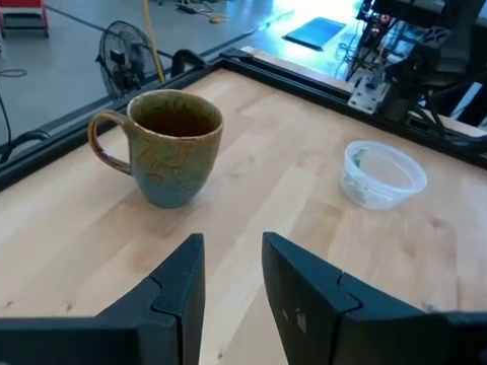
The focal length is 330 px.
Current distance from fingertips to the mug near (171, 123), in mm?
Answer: 309 mm
